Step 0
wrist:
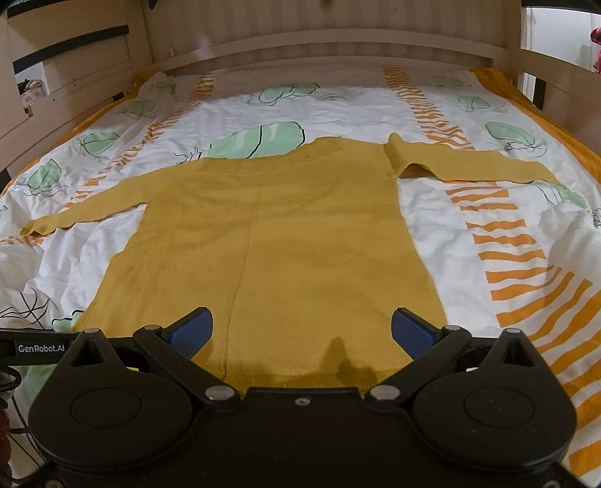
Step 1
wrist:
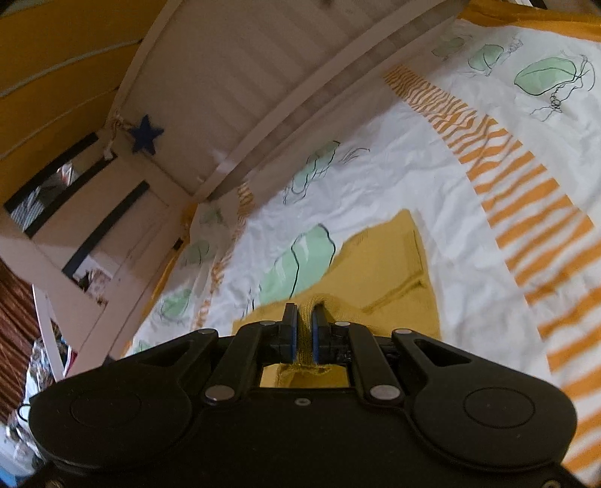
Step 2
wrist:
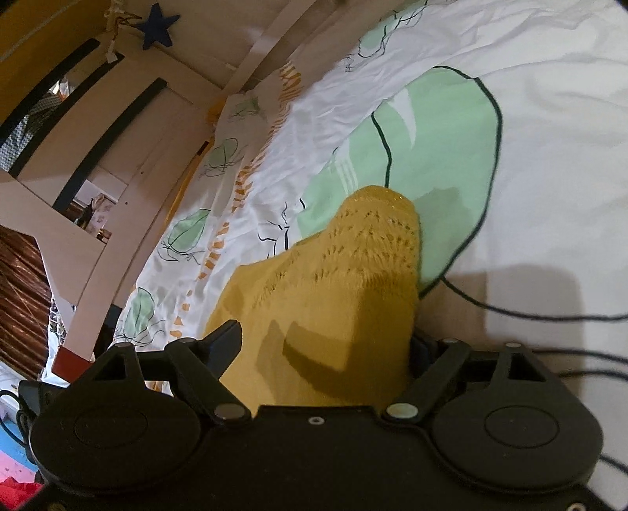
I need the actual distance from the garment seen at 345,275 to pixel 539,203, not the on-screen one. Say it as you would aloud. Four inches.
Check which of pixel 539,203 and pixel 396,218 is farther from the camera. Pixel 396,218.
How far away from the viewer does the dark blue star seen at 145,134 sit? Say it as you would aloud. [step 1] Forty-nine inches.
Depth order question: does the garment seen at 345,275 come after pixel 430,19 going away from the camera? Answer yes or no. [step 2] No.
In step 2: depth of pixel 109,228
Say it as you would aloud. Thirty-one inches.
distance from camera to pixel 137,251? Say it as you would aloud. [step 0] Thirteen inches.
